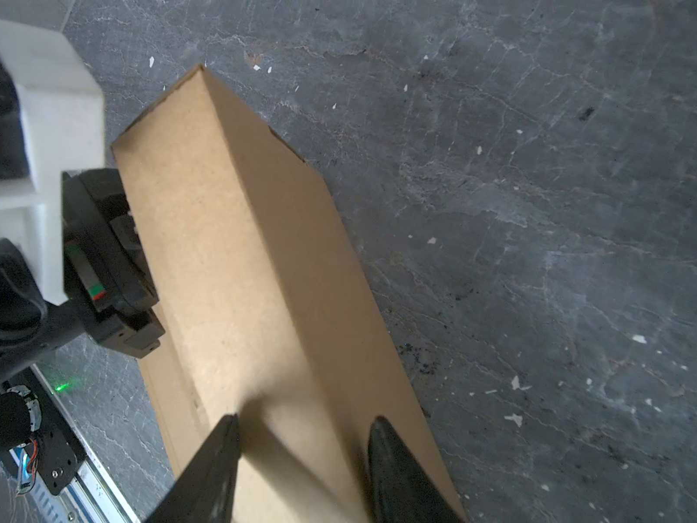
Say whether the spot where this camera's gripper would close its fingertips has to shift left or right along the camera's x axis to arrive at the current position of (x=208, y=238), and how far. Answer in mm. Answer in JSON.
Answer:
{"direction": "left", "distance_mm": 32}

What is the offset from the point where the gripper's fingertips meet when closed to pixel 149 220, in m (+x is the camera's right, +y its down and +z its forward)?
(-0.058, -0.065, 0.005)

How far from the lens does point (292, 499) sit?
84 mm

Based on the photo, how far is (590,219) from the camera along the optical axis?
0.730 ft

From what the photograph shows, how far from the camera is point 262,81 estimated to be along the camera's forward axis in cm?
26.3

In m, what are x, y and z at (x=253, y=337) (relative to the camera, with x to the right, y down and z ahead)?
(-0.030, 0.022, 0.087)

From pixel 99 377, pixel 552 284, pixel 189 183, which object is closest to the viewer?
pixel 189 183

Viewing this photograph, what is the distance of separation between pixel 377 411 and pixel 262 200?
0.297ft

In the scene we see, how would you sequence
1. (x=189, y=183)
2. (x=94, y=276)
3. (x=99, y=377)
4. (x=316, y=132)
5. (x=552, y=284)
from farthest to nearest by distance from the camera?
(x=99, y=377) → (x=316, y=132) → (x=552, y=284) → (x=94, y=276) → (x=189, y=183)

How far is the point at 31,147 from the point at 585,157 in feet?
0.950

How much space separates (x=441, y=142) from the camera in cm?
23.7

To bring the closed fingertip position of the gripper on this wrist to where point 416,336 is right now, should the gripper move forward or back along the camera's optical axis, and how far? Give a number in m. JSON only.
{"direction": "forward", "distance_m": 0.149}

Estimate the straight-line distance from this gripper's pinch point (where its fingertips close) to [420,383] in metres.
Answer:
0.169

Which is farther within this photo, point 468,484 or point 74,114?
point 468,484

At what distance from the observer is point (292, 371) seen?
3.32 inches

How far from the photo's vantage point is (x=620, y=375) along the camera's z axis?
22.1cm

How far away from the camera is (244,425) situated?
3.37 inches

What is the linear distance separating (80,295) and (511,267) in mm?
263

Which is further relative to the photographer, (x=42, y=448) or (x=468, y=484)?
(x=42, y=448)

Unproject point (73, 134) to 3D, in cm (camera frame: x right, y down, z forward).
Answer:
(-8.0, -3.5, 7.5)

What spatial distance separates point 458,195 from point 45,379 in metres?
0.515

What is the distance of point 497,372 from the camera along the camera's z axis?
23.2cm

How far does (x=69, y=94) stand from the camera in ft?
0.224

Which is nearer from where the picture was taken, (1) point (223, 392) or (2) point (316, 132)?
(1) point (223, 392)

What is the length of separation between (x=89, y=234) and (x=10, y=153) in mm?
69

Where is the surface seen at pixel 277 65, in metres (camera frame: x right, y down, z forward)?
(-0.066, -0.167, 0.260)

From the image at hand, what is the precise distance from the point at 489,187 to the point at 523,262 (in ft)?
0.182
